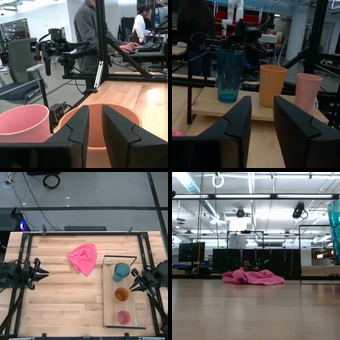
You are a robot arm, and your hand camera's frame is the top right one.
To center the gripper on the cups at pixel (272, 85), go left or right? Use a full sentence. Relative to my fingers, the cups at pixel (272, 85) is on my right.
